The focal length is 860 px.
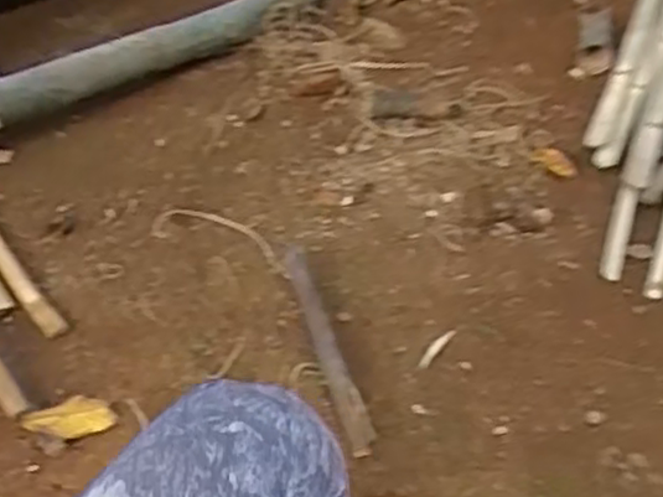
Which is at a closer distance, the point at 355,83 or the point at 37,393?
the point at 37,393

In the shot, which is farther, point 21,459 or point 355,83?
point 355,83

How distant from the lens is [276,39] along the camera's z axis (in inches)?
67.40

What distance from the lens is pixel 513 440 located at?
40.58 inches

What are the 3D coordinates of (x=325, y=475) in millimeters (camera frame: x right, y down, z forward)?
(-3, 121, 461)

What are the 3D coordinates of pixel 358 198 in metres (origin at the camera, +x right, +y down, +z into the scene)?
(0.042, -0.077, 1.353)

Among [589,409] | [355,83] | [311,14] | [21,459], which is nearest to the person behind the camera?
[21,459]

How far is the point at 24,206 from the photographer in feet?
4.498

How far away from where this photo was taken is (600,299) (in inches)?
47.85

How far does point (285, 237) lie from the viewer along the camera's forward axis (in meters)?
1.279

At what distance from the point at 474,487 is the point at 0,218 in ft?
2.680

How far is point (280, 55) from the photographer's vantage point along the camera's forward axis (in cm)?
170.9

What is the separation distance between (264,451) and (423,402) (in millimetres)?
637

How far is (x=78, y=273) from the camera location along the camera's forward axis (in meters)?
1.164

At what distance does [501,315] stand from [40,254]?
65.6cm

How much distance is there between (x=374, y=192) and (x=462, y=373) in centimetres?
37.6

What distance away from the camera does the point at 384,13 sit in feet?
6.318

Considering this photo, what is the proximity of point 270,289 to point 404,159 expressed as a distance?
408 mm

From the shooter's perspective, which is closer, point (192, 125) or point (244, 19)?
point (192, 125)

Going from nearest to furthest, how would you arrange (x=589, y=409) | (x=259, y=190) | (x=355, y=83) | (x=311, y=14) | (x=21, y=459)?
(x=21, y=459) → (x=589, y=409) → (x=259, y=190) → (x=355, y=83) → (x=311, y=14)

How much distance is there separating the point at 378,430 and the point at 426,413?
75 mm

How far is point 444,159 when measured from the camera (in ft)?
4.779

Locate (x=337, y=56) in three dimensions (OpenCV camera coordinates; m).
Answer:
(0.012, -0.380, 1.718)
